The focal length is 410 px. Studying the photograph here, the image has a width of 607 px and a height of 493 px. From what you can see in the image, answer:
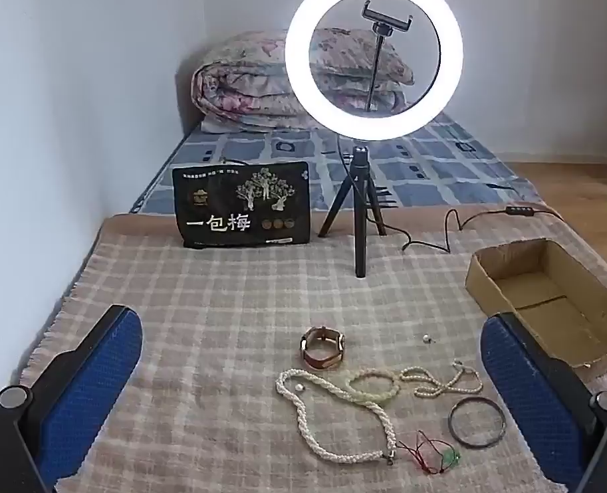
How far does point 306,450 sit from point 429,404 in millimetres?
150

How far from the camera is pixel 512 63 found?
1653 millimetres

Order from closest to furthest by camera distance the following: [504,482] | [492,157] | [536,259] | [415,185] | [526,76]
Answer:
1. [504,482]
2. [536,259]
3. [415,185]
4. [492,157]
5. [526,76]

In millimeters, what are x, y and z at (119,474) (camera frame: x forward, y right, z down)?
(352, -191, 247)

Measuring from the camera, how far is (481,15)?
153.2 cm

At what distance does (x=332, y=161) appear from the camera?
1117 mm

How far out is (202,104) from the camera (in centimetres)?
125.0

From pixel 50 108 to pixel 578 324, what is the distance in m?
0.877

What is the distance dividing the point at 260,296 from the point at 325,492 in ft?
1.053

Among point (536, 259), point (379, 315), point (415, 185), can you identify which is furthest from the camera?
point (415, 185)

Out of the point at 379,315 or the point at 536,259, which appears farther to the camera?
the point at 536,259

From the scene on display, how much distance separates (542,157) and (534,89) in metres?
0.392

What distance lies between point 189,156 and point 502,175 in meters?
0.909

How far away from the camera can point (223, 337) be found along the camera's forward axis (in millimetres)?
533

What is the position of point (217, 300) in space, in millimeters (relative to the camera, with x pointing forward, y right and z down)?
(598, -127, 82)

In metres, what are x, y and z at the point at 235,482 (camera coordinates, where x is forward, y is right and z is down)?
(0.361, -0.068, 0.241)

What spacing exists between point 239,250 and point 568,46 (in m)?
1.972

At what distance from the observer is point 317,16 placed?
1.568 ft

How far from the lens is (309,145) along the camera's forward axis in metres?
1.219

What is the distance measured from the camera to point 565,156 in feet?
6.299

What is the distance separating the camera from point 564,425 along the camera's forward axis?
68 mm

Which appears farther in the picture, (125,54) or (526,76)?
(526,76)

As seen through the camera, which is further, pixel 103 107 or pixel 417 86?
pixel 417 86
